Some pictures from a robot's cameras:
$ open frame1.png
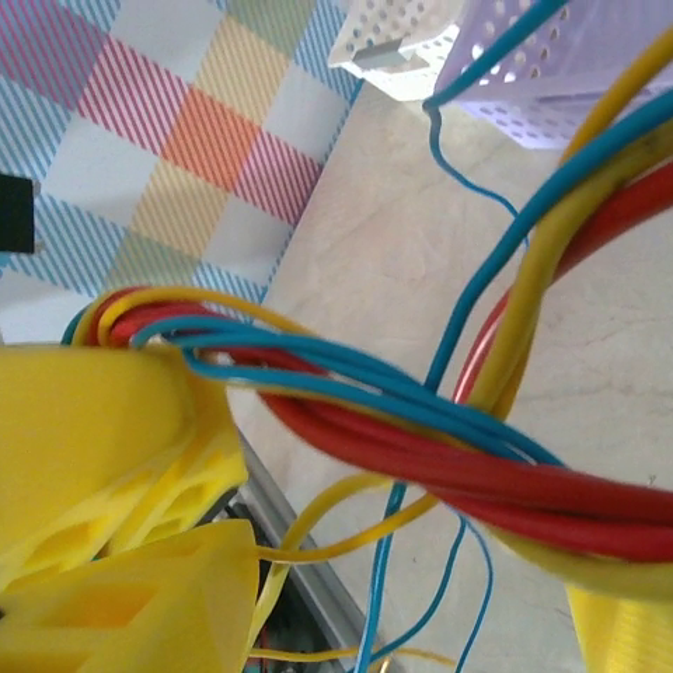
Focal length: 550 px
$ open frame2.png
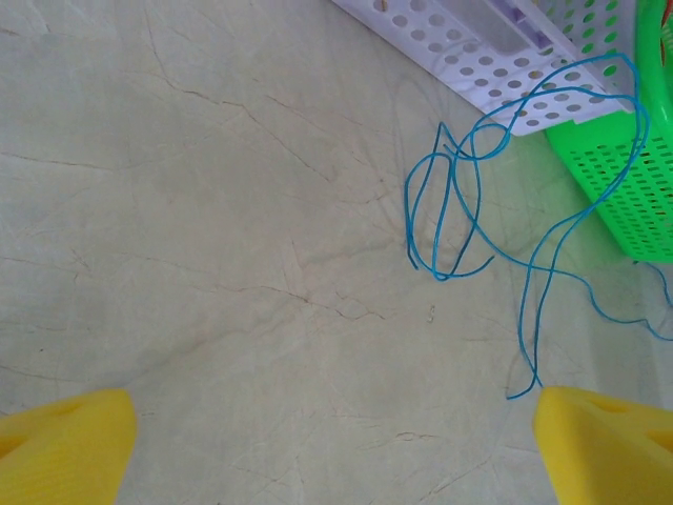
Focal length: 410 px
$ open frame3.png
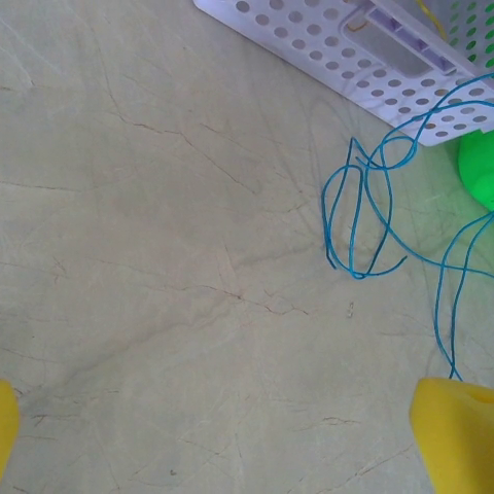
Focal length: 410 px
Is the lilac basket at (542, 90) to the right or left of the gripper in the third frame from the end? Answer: right
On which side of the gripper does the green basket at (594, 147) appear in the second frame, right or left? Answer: right
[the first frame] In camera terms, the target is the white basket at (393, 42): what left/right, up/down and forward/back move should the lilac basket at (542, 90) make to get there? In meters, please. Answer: left: 0.075 / up: 0.105 / forward: 0.150
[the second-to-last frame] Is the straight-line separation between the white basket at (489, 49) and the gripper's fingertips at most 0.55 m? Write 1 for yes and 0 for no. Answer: 1
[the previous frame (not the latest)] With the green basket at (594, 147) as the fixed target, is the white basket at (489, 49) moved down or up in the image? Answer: down
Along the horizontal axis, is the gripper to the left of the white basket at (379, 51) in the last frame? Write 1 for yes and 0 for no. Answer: 1
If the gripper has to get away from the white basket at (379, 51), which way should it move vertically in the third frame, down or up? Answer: down
